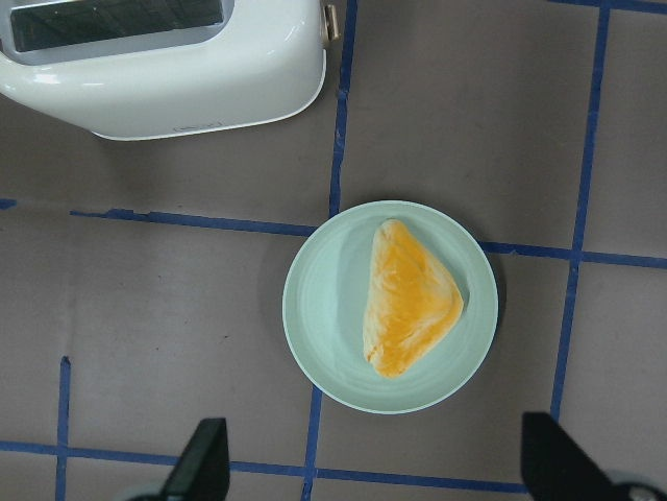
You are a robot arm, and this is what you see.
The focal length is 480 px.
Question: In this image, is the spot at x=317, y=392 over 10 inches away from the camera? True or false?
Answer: true

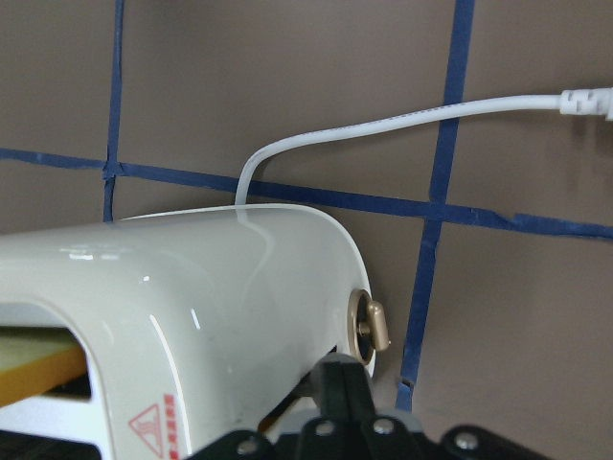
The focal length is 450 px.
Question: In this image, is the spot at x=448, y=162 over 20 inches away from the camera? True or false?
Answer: false

